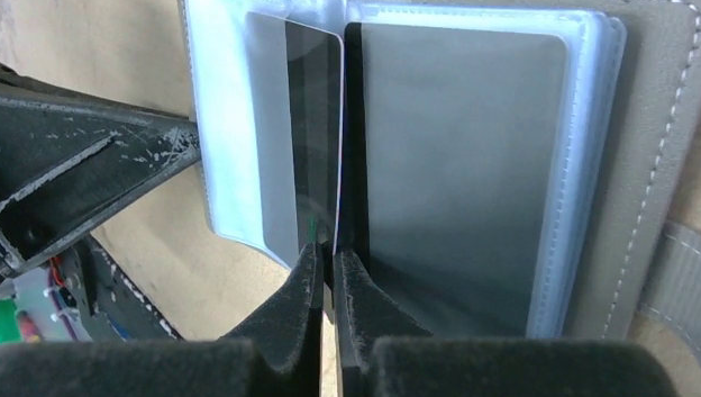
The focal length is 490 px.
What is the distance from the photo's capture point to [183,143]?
182mm

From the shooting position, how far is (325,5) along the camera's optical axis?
0.13 m

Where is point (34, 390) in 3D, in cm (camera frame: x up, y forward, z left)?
(-1.3, 3.1, 2.1)

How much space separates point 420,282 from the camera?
4.97 inches

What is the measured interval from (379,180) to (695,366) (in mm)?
77

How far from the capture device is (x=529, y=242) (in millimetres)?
103

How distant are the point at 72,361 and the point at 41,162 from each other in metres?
0.17

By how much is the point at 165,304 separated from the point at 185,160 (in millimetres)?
152

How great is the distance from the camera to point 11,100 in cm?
15.7

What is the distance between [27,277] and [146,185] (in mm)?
502

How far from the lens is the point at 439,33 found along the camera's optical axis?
102 mm

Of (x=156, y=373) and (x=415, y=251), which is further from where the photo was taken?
(x=415, y=251)

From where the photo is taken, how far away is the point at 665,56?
86 millimetres

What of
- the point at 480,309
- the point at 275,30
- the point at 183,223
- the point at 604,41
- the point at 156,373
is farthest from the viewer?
the point at 183,223

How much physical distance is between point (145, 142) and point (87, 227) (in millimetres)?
38

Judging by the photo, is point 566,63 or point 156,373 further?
point 566,63

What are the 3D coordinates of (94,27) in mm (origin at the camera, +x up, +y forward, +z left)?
(89, 250, 134)

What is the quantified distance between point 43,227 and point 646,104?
191 millimetres

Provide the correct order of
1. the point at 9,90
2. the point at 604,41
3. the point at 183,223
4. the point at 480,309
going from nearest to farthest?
the point at 604,41
the point at 480,309
the point at 9,90
the point at 183,223

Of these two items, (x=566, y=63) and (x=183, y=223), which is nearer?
(x=566, y=63)

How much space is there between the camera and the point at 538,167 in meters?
0.10

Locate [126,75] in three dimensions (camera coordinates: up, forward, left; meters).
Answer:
(0.061, 0.240, 0.112)

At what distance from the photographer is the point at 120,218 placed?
0.31 metres
